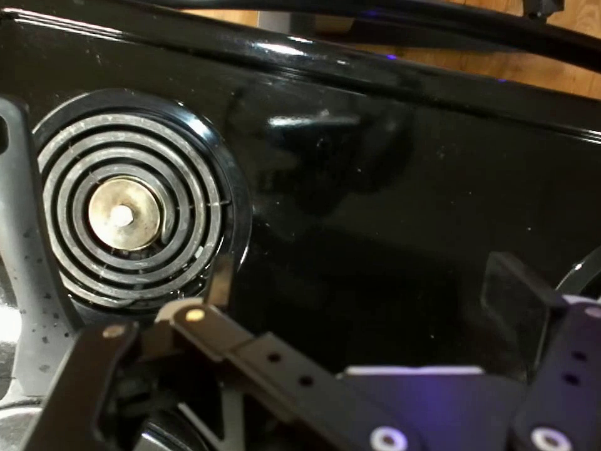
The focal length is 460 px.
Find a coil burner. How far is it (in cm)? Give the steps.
Location: (138, 196)
Endpoints: (129, 109), (155, 308)
Apparent size = sqrt((155 - 129)^2 + (308 - 109)^2) = 201 px
Real size: about 15.2 cm
Distance from the camera = focal length * real size / apparent size = 460 * 15.2 / 201 = 34.8 cm
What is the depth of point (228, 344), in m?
0.100
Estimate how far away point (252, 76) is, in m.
0.332
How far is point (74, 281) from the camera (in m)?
0.357
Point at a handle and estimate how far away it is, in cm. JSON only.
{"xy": [4, 155], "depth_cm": 24.6}
